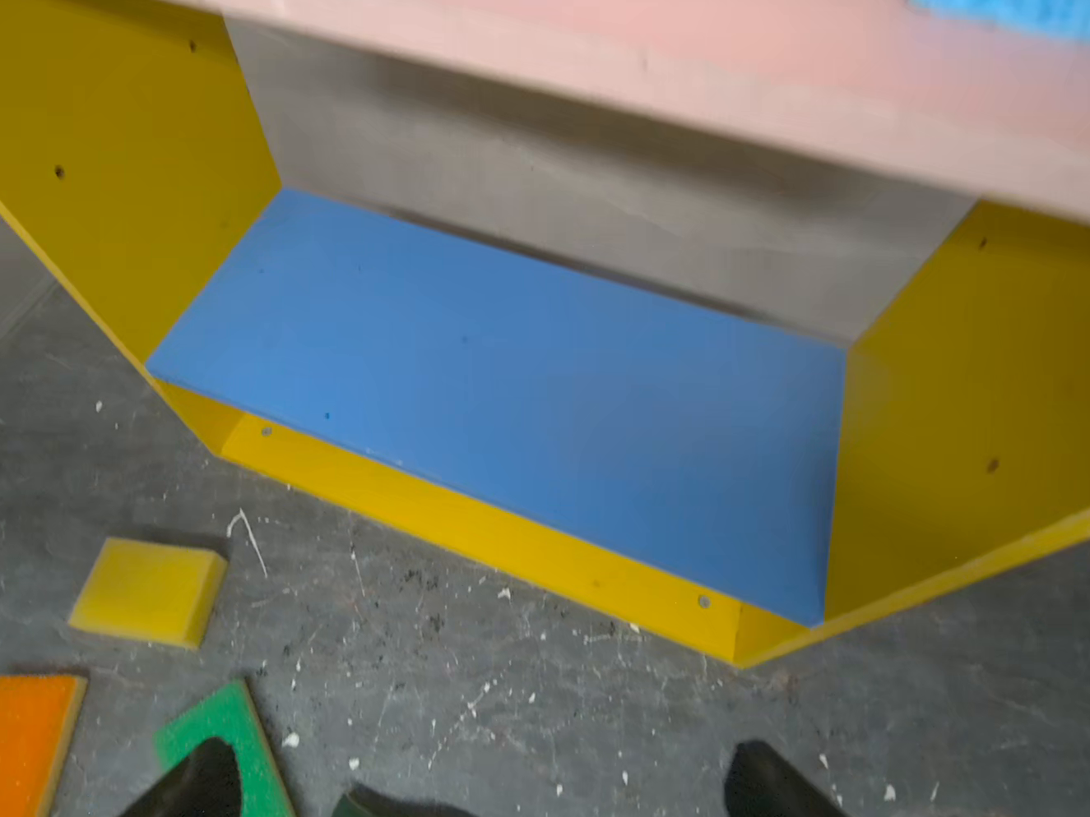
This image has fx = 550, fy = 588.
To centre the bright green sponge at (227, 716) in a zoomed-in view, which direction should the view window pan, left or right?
left
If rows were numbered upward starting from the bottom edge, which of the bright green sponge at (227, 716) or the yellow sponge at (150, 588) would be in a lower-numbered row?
the bright green sponge
